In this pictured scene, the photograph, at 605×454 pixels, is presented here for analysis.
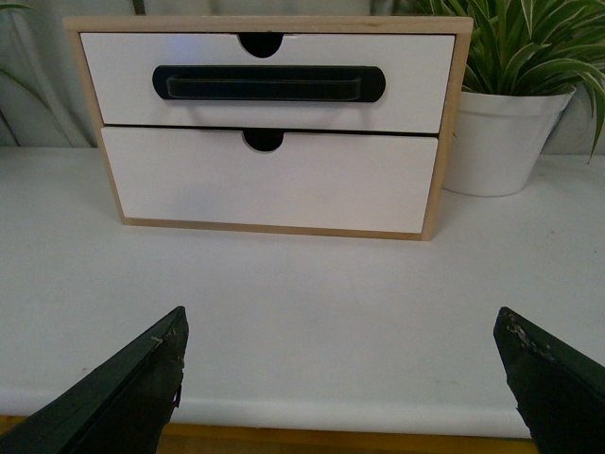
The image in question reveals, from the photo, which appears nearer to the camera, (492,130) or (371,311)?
(371,311)

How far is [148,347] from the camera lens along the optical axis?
8.0 cm

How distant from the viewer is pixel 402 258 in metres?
0.379

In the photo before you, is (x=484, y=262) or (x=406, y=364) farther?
(x=484, y=262)

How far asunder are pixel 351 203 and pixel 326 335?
145 mm

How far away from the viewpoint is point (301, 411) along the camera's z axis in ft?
0.782

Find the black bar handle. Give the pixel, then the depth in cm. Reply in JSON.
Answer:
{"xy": [269, 84], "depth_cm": 30.5}

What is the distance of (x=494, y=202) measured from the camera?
19.23 inches

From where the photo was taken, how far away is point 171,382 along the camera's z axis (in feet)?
0.292

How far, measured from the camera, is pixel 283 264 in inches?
14.59

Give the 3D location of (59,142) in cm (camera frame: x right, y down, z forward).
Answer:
(-43.8, -16.0, 67.0)

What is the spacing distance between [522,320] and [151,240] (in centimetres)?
38.7

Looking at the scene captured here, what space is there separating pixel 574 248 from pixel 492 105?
0.584ft

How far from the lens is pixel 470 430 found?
236 millimetres

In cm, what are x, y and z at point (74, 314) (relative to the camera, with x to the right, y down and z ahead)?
(-19.3, 7.0, 31.5)

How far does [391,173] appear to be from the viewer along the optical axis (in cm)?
36.0

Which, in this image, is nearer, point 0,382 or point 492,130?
point 0,382

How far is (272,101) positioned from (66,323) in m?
0.255
